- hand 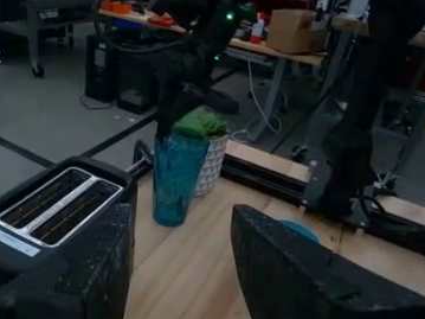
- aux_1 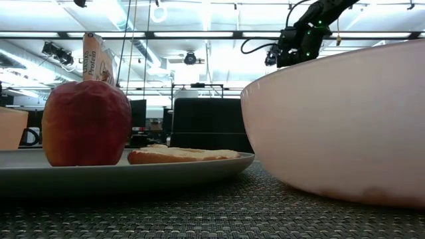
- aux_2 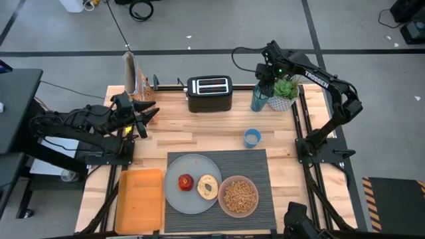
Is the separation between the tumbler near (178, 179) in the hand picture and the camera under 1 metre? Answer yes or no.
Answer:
Yes.
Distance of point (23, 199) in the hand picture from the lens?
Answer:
Around 0.42 metres.
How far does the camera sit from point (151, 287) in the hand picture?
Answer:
It's roughly 0.55 metres from the lens.
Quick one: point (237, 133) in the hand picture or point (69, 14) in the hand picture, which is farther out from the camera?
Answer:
Looks like point (69, 14) in the hand picture.
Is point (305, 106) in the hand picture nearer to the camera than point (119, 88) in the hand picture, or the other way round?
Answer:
Point (119, 88) in the hand picture is closest.
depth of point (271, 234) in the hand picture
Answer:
Roughly 0.09 metres.
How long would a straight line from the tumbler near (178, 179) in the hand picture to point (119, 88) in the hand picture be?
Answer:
The distance is about 2.72 metres.
